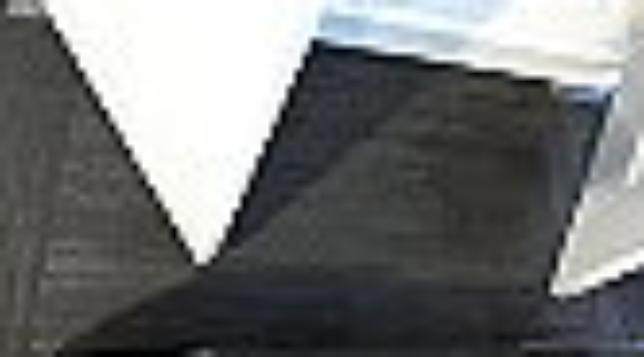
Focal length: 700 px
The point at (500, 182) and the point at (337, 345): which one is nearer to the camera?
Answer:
the point at (337, 345)
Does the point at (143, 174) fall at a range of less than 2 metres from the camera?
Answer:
yes
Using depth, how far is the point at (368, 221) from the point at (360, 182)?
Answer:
0.049 metres
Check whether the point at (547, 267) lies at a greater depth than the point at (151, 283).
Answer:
yes
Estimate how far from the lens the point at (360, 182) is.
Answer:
0.844 metres
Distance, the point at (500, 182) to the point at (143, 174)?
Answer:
0.439 metres
